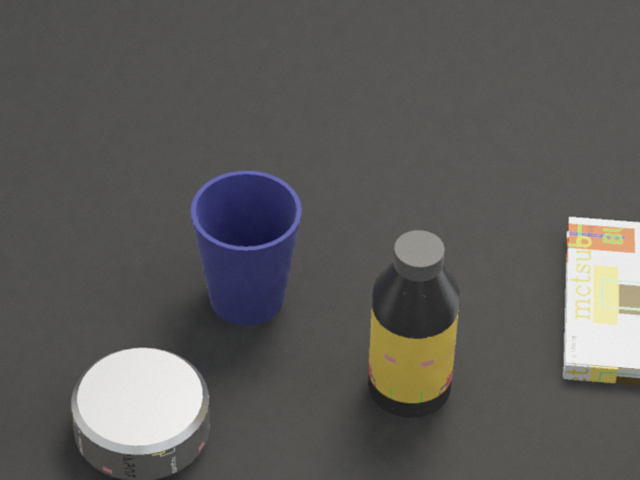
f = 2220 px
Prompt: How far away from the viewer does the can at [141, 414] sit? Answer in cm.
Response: 136

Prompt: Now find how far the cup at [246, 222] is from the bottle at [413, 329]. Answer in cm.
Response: 17

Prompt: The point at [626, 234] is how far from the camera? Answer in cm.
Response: 150

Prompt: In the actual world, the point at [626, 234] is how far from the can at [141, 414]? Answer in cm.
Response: 36

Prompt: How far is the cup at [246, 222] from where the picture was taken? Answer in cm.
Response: 146

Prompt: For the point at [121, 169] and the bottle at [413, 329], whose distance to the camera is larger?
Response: point at [121, 169]

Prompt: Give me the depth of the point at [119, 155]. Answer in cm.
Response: 157

